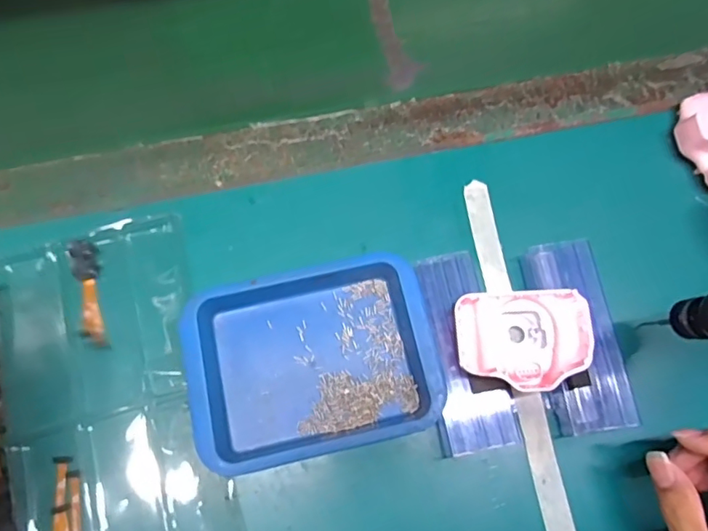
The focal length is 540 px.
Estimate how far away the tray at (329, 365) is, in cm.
35.9
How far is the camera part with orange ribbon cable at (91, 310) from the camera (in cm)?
38.0
